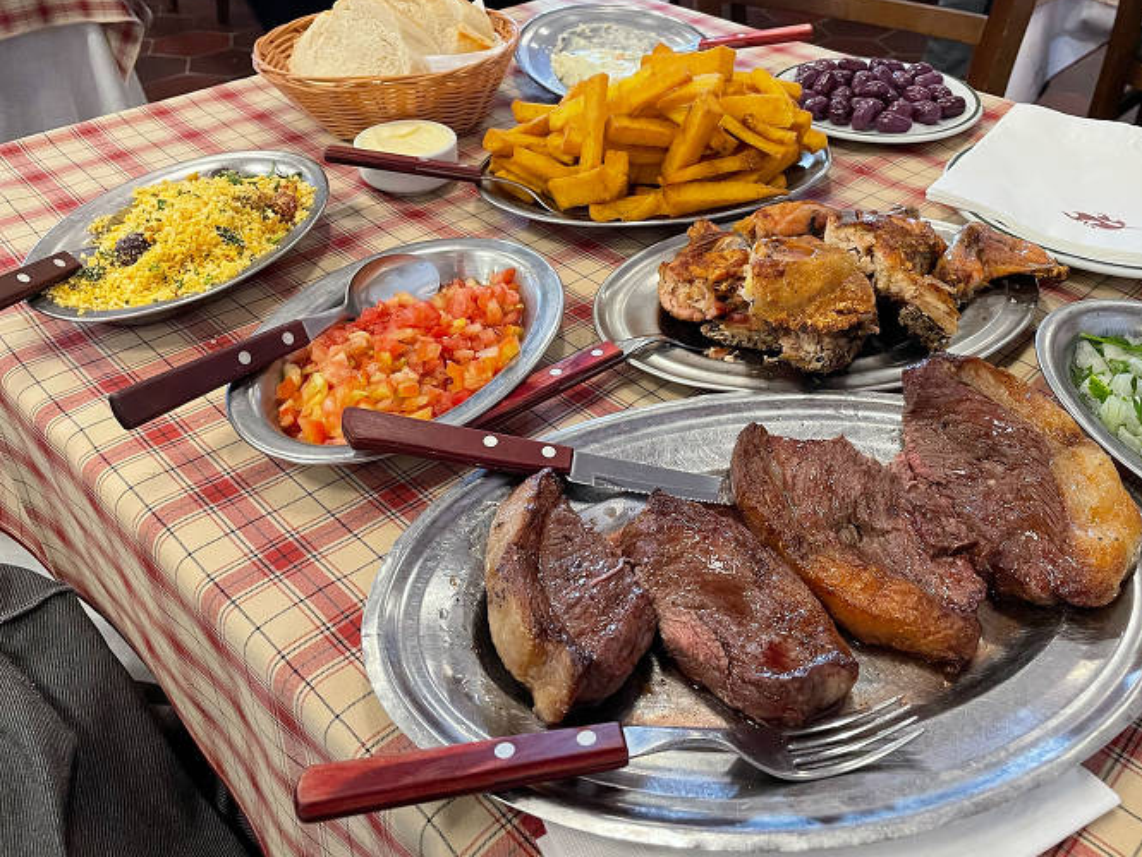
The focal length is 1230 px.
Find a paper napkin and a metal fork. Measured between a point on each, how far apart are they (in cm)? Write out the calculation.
Paper napkin: at (1105, 191), depth ≈ 79.9 cm
Metal fork: at (598, 754), depth ≈ 44.5 cm
Difference across the image ≈ 41.2 cm
Depth difference = 79.9 − 44.5 = 35.4 cm
Straight-line distance = √(difference across the image² + depth difference²) = √(41.2² + 35.4²) = 54.3 cm
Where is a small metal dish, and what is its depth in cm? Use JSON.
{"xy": [581, 218], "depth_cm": 78.3}
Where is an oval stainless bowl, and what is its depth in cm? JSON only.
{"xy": [868, 371], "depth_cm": 65.9}
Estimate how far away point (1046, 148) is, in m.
0.837
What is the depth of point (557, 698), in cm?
48.4
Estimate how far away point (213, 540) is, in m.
0.576
